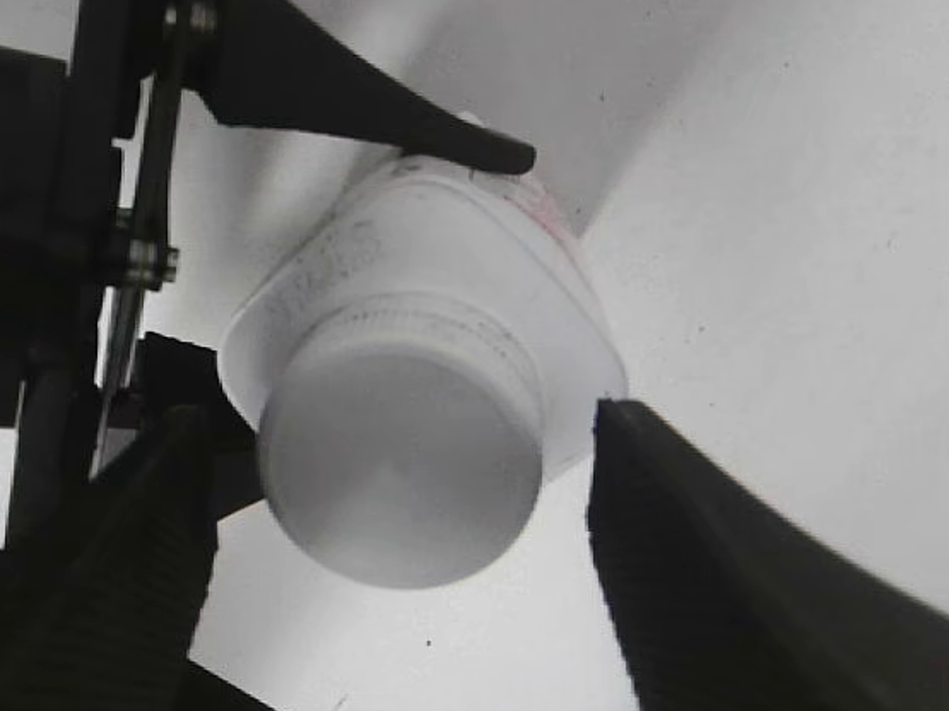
Q: Is the bottle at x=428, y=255 still farther away than 0.5 inches along the line the tool tip is pointing?
Options: Yes | No
A: Yes
Q: sideways and vertical correction to aim the gripper at the bottle?
Options: right: 0 inches / up: 1 inch | right: 0 inches / down: 1 inch
A: right: 0 inches / up: 1 inch
Q: Estimate depth: the cap.
Options: 5 inches | 10 inches
A: 5 inches
